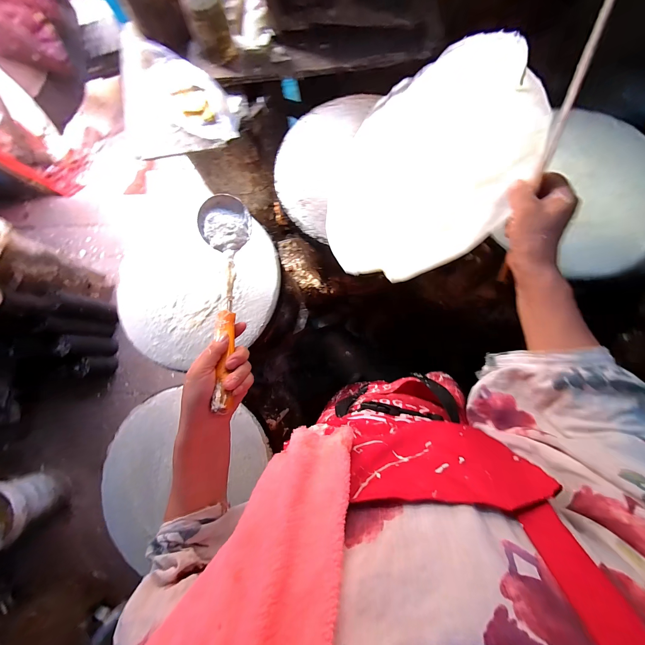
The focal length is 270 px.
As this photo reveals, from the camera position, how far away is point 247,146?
724 millimetres

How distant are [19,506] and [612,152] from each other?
2401 millimetres

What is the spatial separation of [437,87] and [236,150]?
1.704 ft

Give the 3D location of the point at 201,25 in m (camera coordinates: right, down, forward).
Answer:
(-0.267, -0.654, 0.597)

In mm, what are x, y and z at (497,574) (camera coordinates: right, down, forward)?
(99, 142, 153)

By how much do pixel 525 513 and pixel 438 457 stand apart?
7.1cm

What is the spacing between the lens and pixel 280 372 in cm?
91.9

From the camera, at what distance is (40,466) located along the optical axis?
1.559 meters

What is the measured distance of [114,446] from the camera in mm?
588

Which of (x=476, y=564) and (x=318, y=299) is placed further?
(x=318, y=299)

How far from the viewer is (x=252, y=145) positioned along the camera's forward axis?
732mm

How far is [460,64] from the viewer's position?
0.412 metres

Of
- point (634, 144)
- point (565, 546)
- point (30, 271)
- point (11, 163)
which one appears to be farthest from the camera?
point (11, 163)

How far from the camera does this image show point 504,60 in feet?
1.201

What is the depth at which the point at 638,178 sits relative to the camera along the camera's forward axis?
52.9cm

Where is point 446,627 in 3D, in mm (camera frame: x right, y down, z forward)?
(62, 153, 136)

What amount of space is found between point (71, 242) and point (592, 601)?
2.522m

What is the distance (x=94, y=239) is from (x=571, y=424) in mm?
2403

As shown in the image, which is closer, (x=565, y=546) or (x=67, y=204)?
(x=565, y=546)

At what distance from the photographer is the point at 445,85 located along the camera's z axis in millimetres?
434

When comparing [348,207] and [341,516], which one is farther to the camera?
[348,207]

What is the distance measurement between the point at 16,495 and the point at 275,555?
1943 millimetres

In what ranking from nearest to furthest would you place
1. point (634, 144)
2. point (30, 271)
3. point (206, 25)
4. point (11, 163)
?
point (634, 144) → point (206, 25) → point (30, 271) → point (11, 163)
